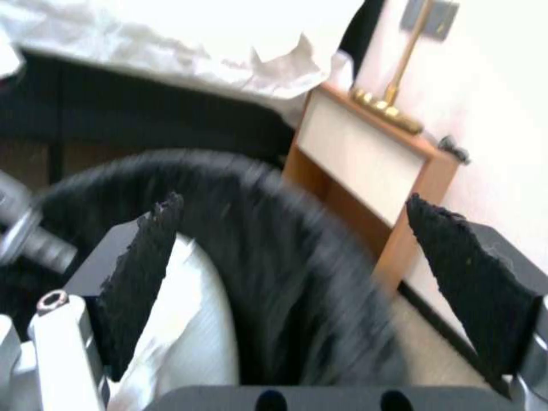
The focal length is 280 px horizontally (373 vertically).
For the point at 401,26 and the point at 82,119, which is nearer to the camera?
the point at 82,119

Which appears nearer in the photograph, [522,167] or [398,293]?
[522,167]

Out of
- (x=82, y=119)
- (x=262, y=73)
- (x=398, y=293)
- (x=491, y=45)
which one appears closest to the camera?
(x=82, y=119)

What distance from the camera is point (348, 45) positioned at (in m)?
1.12

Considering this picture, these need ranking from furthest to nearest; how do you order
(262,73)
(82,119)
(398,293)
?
(398,293) > (262,73) > (82,119)

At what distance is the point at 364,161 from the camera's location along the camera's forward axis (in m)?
0.73

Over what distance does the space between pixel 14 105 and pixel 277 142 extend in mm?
716

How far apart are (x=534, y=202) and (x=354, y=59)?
2.329 feet

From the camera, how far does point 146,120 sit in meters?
0.69

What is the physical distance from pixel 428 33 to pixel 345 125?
52.6 cm

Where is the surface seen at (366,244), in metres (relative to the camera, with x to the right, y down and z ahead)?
(0.351, 0.107, 1.061)

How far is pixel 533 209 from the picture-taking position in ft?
2.63

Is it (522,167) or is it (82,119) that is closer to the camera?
(82,119)

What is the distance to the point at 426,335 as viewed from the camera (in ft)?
3.05

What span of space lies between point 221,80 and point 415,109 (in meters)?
0.74

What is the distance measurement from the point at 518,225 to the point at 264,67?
0.82 m

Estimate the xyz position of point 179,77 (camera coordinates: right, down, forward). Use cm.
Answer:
(-21.2, -21.6, 61.8)

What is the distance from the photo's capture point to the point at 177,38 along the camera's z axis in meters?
0.57

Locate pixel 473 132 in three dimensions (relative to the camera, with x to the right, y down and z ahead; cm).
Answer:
(64.9, -18.1, 90.2)

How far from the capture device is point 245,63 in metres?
0.69

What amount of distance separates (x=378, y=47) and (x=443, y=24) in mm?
231

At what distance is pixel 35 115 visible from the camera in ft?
1.75

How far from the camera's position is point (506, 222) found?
2.773ft
